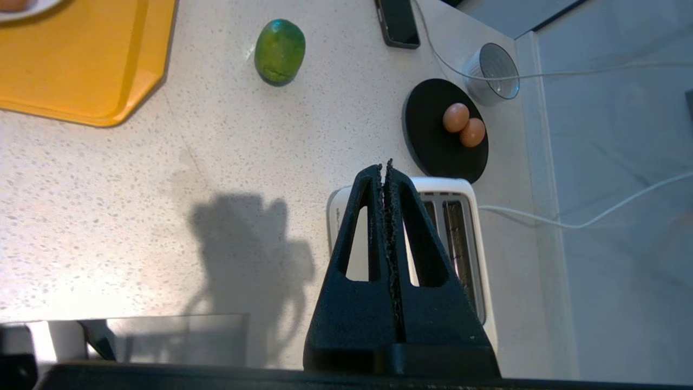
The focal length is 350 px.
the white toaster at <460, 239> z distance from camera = 33.2 cm.
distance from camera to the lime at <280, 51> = 42.6 cm.
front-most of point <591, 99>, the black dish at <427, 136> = The black dish at <427, 136>.
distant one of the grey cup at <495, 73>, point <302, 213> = The grey cup at <495, 73>.
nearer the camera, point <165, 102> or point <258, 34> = Point <165, 102>.
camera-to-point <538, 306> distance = 59.6 cm.
